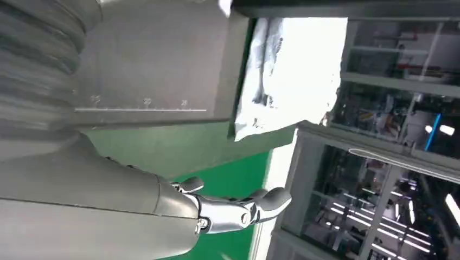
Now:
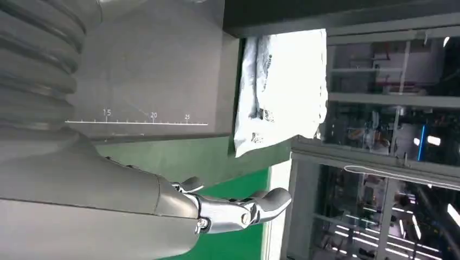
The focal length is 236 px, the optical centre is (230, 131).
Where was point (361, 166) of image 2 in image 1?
[365, 150]
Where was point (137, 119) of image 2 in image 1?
[129, 106]
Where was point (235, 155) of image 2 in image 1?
[234, 139]
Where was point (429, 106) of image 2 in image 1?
[448, 96]
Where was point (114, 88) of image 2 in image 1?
[104, 74]
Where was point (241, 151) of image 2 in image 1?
[241, 135]
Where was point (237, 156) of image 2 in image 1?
[236, 140]
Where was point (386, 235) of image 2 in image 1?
[380, 217]
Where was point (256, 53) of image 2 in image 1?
[267, 34]
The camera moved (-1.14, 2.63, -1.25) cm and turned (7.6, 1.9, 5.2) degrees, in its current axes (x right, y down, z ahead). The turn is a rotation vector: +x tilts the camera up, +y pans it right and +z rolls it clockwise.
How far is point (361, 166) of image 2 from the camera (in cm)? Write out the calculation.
Same point in image 1: (365, 150)
Lens distortion: small
With the camera's turn undone = (365, 150) rotated by (-7.6, -1.9, -5.2) degrees = (359, 169)
Shift in y = 169 - 166 = 3 px, too small to triangulate
Depth by eye ≈ 212.5 cm
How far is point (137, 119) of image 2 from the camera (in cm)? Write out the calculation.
Same point in image 1: (129, 106)
Lens distortion: small
With the camera's turn undone = (129, 106) rotated by (-7.6, -1.9, -5.2) degrees = (119, 147)
Shift in y = 147 - 119 = 28 px
Pixels from centre = 147 - 131 = 16 px
Depth = (focal length × move down - pixels from centre × move ahead) / shift = (236 × 2.63 - 16 × (-1.25)) / 28 = (620.68 - (-20)) / 28 = 640.68 / 28 = 22.9 cm
